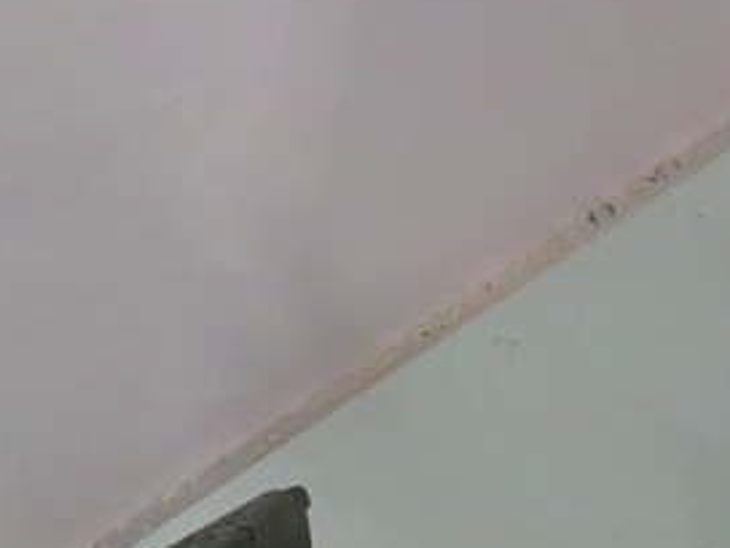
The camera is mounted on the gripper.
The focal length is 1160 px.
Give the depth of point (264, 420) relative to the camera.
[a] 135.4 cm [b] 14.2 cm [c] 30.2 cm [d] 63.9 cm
[d] 63.9 cm

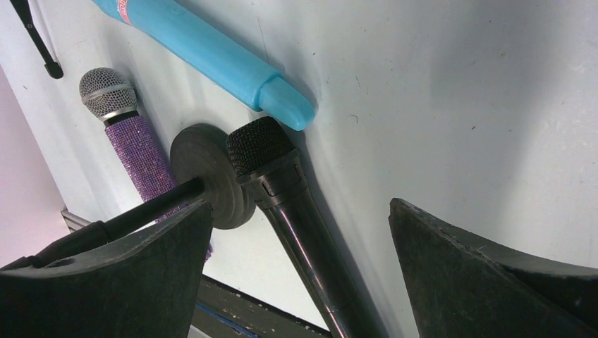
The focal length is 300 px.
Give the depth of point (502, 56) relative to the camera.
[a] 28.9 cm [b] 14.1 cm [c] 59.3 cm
[b] 14.1 cm

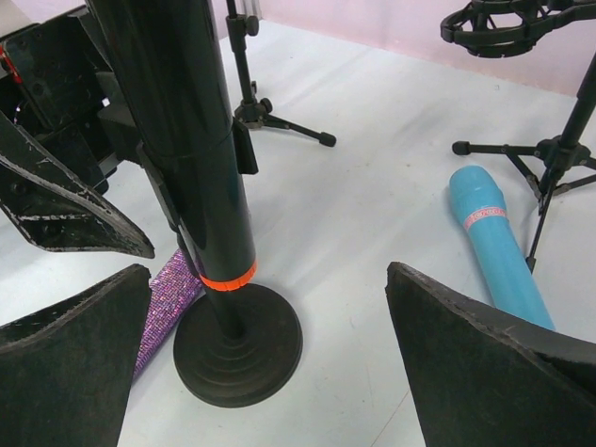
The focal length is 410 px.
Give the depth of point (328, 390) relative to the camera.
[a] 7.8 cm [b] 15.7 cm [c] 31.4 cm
[c] 31.4 cm

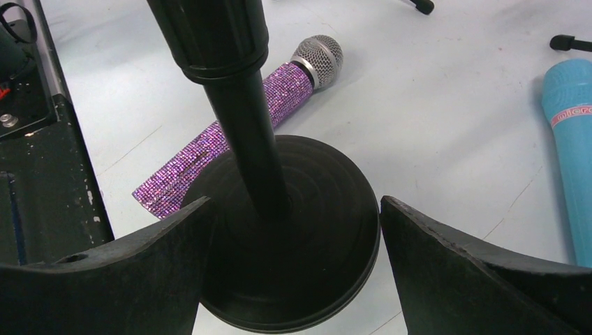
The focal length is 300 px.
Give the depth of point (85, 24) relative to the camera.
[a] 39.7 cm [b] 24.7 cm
[a] 39.7 cm

